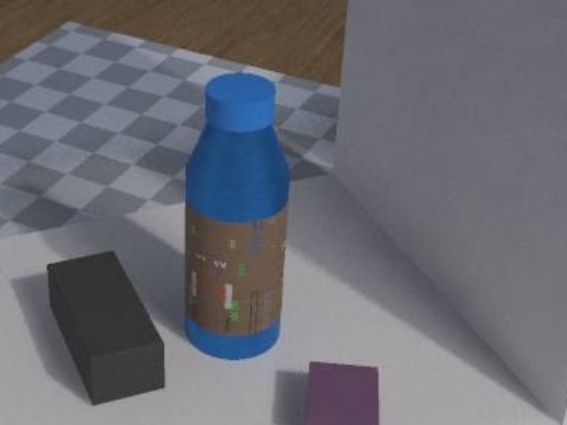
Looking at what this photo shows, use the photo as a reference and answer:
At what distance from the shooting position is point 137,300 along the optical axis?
1.684 feet

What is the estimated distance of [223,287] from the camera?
1.645ft

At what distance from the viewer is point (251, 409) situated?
0.50 m

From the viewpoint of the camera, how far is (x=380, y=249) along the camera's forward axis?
60.8cm

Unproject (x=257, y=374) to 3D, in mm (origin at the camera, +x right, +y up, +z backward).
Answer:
(-12, -76, -518)

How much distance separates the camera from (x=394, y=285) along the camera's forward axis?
22.89 inches

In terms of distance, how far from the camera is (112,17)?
2.52 m

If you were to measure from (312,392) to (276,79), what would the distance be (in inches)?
14.12

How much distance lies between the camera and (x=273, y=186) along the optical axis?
48.0 cm

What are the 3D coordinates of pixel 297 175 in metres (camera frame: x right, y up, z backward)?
(0.009, 0.023, -0.688)

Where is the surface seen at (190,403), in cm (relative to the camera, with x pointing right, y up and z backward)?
(-4.2, -8.6, -49.9)

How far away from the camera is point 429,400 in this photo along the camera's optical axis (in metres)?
0.51

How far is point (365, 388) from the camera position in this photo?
489 mm
